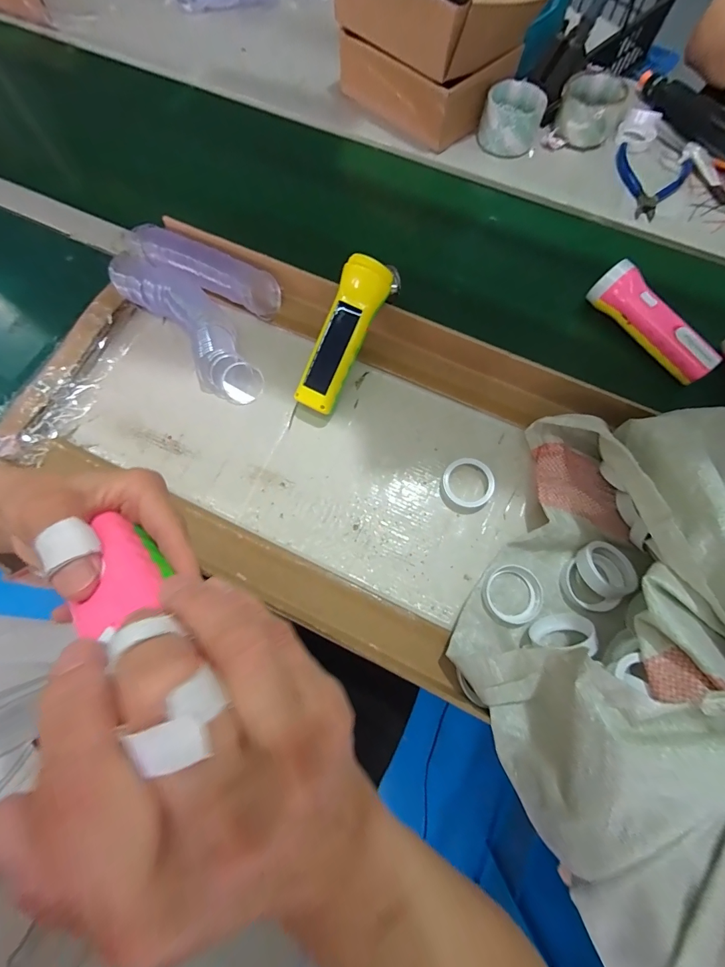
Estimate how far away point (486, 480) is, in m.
0.390
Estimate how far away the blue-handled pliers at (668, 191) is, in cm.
54.8
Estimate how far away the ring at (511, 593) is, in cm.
36.8
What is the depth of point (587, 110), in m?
0.536
